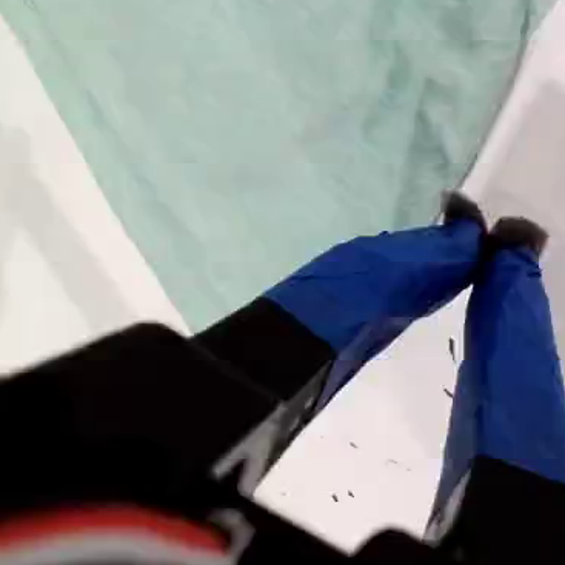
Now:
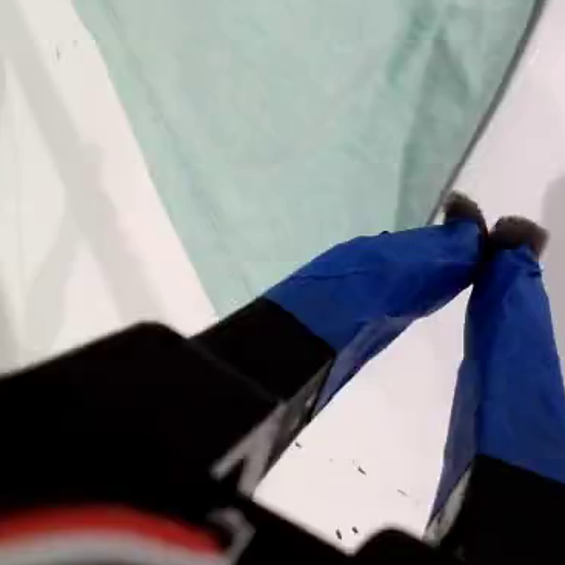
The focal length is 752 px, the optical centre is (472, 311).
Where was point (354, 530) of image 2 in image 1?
[350, 493]
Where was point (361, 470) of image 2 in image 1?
[353, 444]
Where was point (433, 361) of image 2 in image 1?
[419, 348]
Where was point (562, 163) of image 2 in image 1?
[536, 182]
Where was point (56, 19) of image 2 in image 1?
out of view
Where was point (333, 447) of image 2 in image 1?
[323, 425]
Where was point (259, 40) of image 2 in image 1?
[216, 48]
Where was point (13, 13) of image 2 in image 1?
out of view
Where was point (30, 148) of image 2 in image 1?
out of view
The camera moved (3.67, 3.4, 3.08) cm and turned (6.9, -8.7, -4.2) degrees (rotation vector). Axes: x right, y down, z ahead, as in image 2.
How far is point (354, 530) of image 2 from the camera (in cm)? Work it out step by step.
In image 1: (350, 493)
Lens distortion: small
Without the rotation = (350, 493) rotated by (-6.9, 8.7, 4.2) degrees = (446, 583)
Disparity in x = 446 − 354 = 92 px
Pixels from centre = 446 − 472 = -26 px
Depth = (focal length × move right − pixels from centre × move ahead) / disparity = (752 × 3.67 − (-26) × 3.08) / 92 = (2759.84 − (-80.08)) / 92 = 2839.92 / 92 = 30.9 cm
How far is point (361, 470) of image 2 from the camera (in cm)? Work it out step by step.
In image 1: (353, 444)
Lens distortion: small
Without the rotation = (353, 444) rotated by (-6.9, 8.7, 4.2) degrees = (454, 532)
Disparity in x = 454 − 361 = 93 px
Pixels from centre = 454 − 472 = -18 px
Depth = (focal length × move right − pixels from centre × move ahead) / disparity = (752 × 3.67 − (-18) × 3.08) / 93 = (2759.84 − (-55.44)) / 93 = 2815.28 / 93 = 30.3 cm
